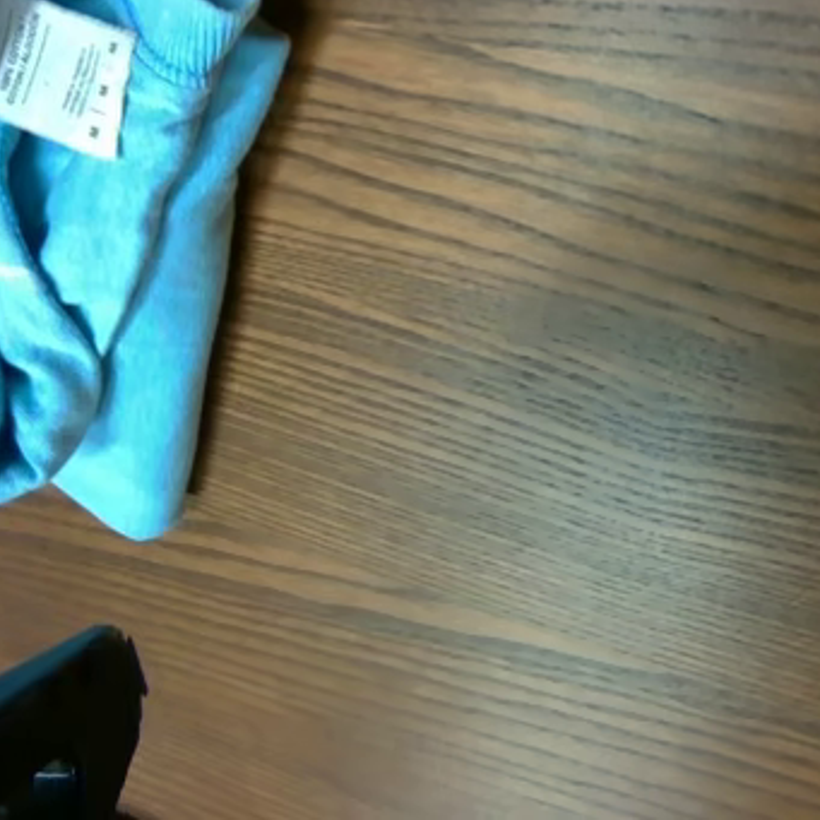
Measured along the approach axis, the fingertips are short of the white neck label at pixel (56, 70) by 105 mm.
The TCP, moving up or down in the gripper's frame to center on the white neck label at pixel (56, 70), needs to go 63 mm up.
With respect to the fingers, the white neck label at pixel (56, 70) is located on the left.
